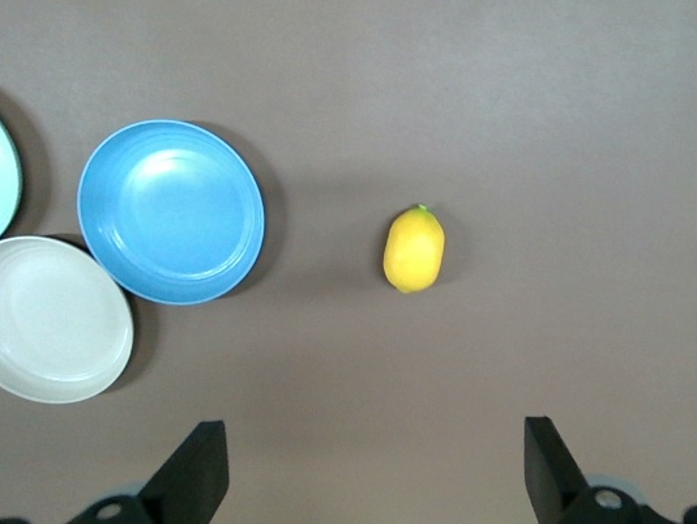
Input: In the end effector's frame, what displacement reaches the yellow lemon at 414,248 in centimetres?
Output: right by 1.8 cm, up by 1.6 cm, forward by 31.6 cm
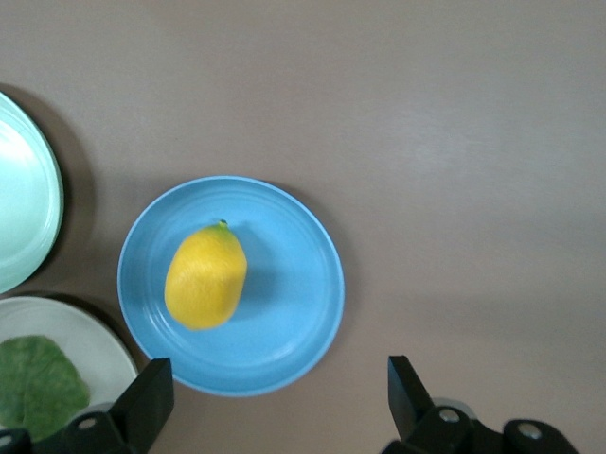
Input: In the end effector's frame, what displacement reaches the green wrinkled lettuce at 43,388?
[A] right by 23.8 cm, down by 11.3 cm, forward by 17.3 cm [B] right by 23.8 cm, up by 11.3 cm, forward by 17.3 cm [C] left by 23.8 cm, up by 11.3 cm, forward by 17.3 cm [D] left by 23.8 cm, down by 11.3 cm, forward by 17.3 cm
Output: [D]
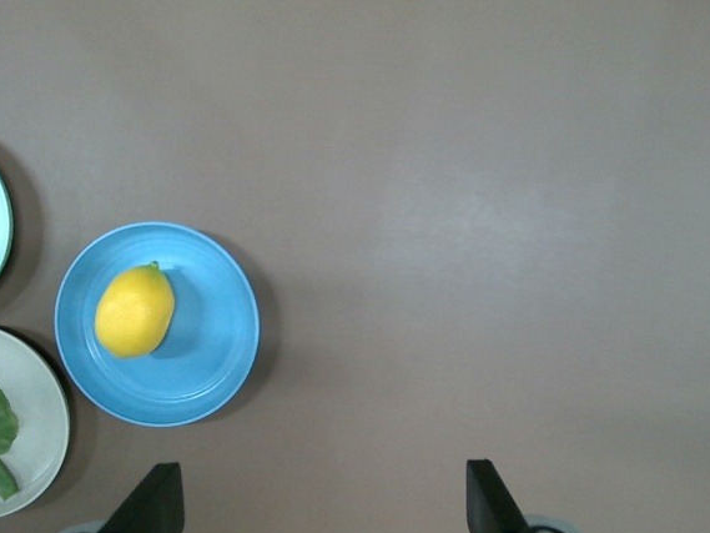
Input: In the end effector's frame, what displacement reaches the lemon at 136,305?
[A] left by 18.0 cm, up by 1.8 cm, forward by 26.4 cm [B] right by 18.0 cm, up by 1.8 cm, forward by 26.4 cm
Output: [A]
